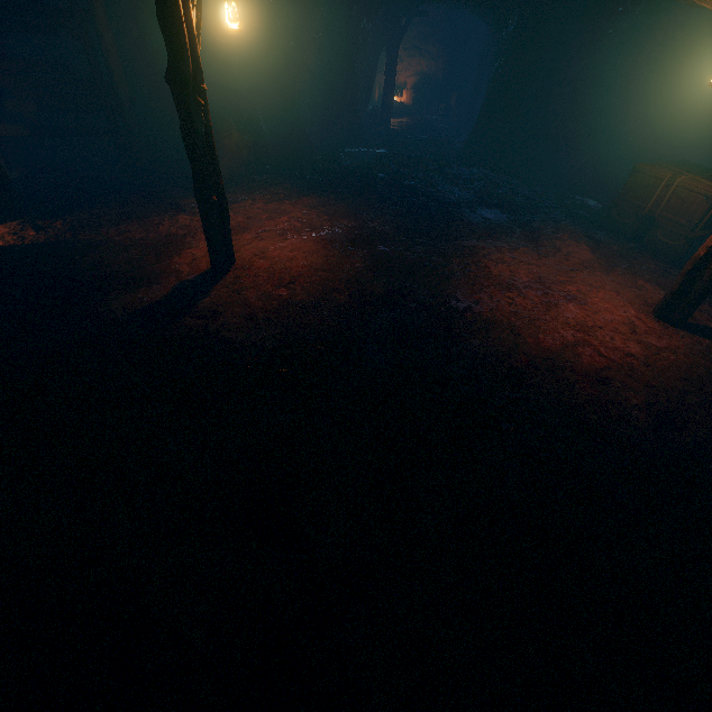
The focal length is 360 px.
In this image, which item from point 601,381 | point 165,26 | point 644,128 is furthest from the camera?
point 644,128

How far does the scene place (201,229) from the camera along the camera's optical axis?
8.25m

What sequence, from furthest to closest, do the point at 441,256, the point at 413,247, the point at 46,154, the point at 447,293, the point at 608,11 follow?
1. the point at 46,154
2. the point at 608,11
3. the point at 413,247
4. the point at 441,256
5. the point at 447,293

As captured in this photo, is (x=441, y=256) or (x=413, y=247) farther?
(x=413, y=247)

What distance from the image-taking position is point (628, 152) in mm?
11576

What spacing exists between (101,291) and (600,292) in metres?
9.75

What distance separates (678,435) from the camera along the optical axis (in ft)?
16.5

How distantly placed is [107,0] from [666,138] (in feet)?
52.4

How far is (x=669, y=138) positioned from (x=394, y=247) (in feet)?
33.5

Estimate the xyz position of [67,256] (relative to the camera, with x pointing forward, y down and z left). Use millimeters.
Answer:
(7003, -1962, 5636)

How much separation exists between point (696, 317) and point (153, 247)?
11296mm

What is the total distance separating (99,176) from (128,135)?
1541mm

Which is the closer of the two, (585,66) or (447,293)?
(447,293)

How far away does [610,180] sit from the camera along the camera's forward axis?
11759 mm

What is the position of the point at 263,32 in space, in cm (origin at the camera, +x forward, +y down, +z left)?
(1043, -949, 271)

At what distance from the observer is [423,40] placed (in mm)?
19011

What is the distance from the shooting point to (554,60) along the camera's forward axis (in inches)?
467

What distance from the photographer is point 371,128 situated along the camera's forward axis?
57.5ft

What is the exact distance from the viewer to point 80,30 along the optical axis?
8072 millimetres

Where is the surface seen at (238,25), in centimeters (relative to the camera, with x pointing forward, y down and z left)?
(575, -534, 189)

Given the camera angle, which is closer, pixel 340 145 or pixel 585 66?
pixel 585 66

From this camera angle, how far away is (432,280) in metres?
7.34

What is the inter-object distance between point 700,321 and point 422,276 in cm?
557
